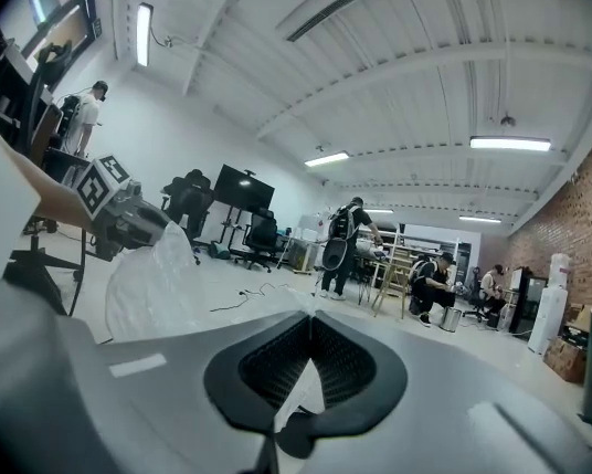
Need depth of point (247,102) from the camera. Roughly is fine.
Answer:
262 cm
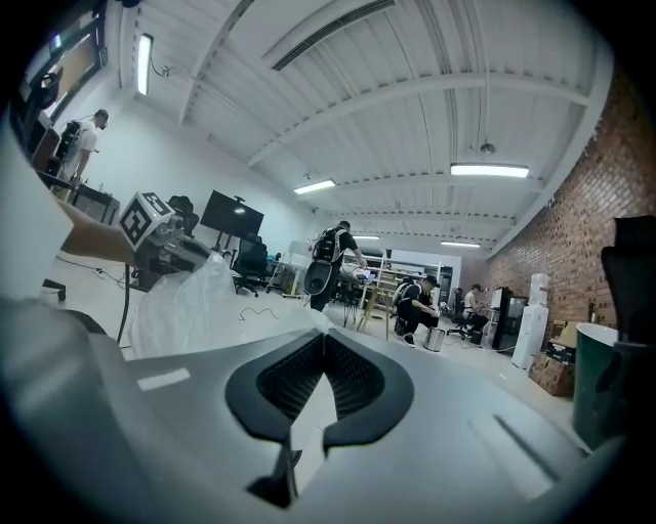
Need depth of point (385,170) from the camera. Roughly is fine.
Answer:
266 cm
